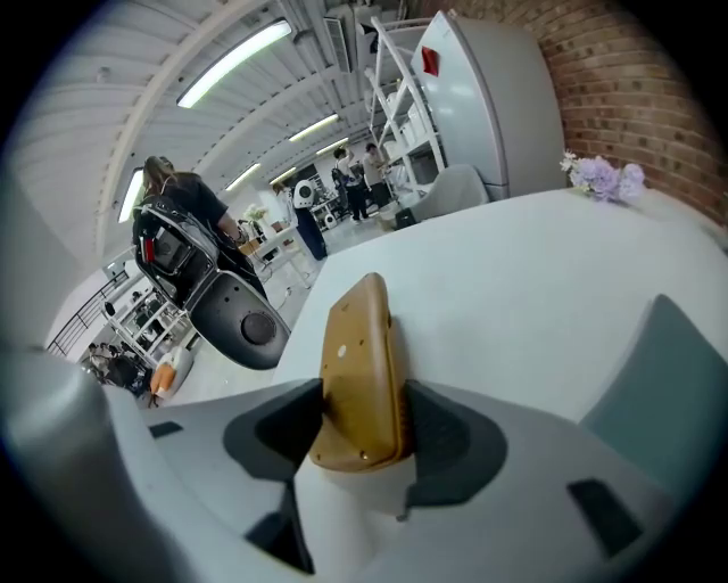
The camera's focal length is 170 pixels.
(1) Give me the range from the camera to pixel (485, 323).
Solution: 0.130 metres from the camera.
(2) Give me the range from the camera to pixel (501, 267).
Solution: 0.169 metres from the camera.
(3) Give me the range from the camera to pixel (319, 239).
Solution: 2.836 metres from the camera.
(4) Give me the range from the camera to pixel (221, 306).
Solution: 0.640 metres from the camera.
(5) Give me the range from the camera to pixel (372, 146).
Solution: 2.948 metres from the camera.
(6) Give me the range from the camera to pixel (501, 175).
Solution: 0.573 metres from the camera.
